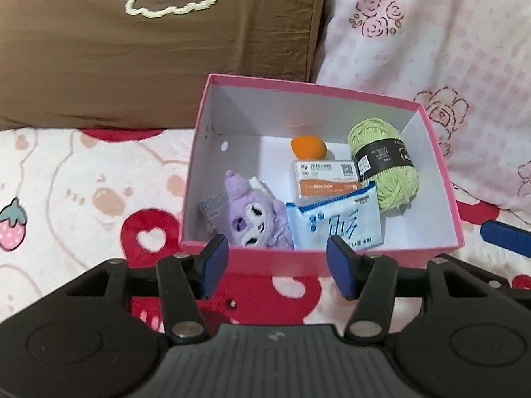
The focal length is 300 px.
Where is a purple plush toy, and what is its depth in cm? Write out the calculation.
Location: (258, 223)
Opposite edges: (228, 210), (285, 208)
Span in pixels = √((285 - 228)² + (210 - 208)²) = 57 px
True span ≈ 6.4 cm
Distance = focal length × true span / span in pixels = 300 × 6.4 / 57 = 33.7 cm
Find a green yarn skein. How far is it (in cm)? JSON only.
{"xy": [397, 185], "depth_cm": 34.7}
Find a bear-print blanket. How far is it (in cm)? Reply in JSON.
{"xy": [42, 205], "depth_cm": 32.2}
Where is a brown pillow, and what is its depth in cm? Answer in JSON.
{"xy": [73, 55], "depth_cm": 33.6}
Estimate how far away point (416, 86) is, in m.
0.368
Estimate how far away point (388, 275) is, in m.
0.085
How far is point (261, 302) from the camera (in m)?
0.309
